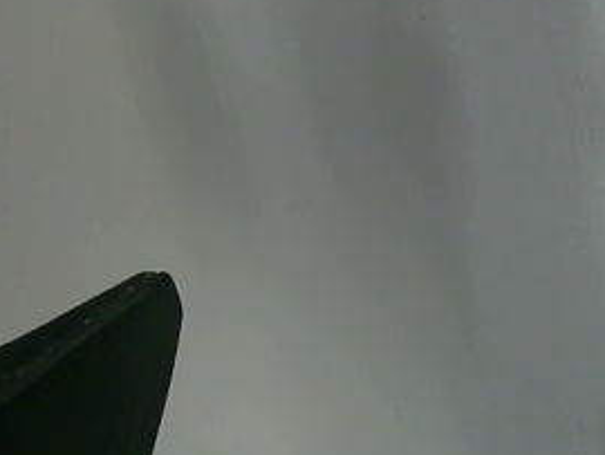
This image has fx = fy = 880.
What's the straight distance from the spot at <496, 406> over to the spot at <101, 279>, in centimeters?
About 12.2 cm

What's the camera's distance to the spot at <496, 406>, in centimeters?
About 25.3 cm

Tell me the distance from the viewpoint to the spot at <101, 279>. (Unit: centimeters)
About 27.1 cm

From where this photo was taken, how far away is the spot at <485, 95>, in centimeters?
About 22.1 cm

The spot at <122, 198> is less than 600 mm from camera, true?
Yes

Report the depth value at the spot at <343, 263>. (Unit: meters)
About 0.249 m

